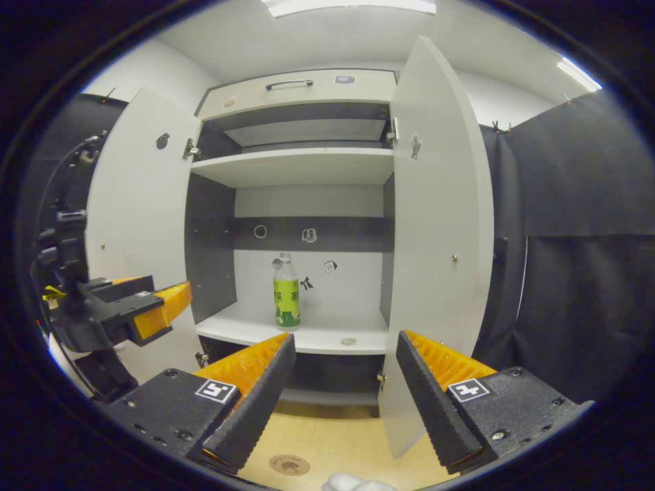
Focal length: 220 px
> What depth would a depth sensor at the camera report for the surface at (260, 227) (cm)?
67.2
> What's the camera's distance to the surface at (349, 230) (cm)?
64.1
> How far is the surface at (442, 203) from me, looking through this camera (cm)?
20.1
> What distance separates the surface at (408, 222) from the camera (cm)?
32.5
